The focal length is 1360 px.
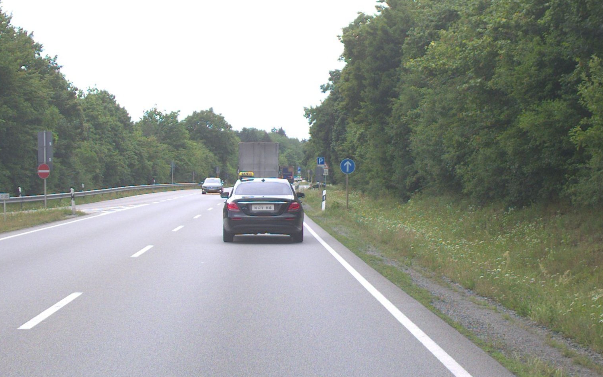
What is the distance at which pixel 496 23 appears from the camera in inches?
1350

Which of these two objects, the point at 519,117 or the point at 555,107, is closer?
the point at 555,107

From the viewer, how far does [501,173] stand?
1435 inches

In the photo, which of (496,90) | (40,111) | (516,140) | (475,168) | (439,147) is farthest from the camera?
(40,111)

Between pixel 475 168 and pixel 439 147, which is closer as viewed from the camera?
pixel 475 168

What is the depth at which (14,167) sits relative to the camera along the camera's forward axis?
77.2 meters

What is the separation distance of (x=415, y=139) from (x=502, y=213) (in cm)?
2005

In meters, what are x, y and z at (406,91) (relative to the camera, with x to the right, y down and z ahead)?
(4.63, -4.21, 59.96)

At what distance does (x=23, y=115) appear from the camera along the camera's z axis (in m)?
76.6

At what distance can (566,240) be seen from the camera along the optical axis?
2767 centimetres

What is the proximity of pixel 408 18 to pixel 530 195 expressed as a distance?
27922mm

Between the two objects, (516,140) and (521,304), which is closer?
(521,304)

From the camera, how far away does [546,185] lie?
33938mm

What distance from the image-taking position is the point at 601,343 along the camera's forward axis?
12716 mm

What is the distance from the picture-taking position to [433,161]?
2004 inches

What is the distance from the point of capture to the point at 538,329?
47.0 feet

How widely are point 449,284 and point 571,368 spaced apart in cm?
883

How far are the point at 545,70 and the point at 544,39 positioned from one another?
137 cm

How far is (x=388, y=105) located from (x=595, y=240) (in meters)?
34.2

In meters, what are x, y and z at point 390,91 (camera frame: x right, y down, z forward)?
(3.96, -4.24, 60.47)

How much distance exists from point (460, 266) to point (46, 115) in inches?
2293

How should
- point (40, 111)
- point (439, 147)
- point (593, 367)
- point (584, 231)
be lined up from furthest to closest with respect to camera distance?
1. point (40, 111)
2. point (439, 147)
3. point (584, 231)
4. point (593, 367)

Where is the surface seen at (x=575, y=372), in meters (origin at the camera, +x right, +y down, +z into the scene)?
(2.22, 1.47, 11.06)
